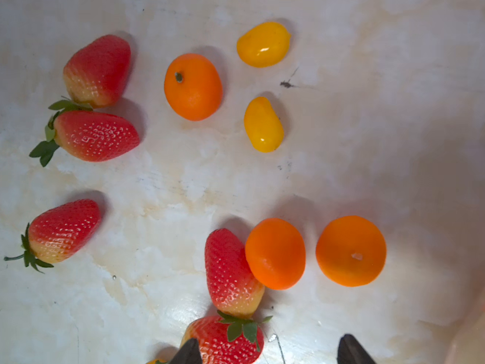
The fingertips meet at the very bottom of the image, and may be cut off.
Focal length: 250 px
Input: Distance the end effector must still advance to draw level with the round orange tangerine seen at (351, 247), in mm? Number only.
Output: 66
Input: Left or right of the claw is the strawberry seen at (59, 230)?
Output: left
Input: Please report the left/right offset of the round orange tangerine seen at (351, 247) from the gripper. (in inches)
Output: right 1.9
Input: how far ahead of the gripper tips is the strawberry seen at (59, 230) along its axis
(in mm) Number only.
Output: 104
